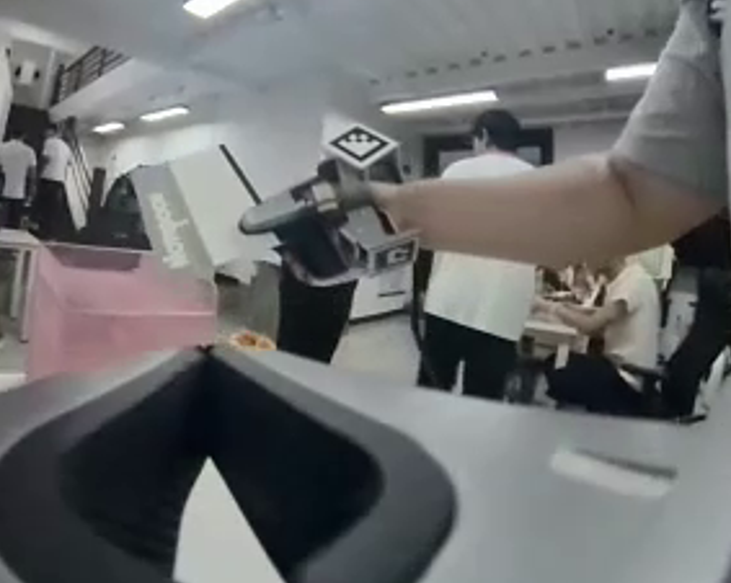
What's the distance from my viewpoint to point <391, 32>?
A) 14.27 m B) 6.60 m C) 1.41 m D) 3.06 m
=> D) 3.06 m
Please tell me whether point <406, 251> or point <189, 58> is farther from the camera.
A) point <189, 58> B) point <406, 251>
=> A) point <189, 58>
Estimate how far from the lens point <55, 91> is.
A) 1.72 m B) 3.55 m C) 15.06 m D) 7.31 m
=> B) 3.55 m
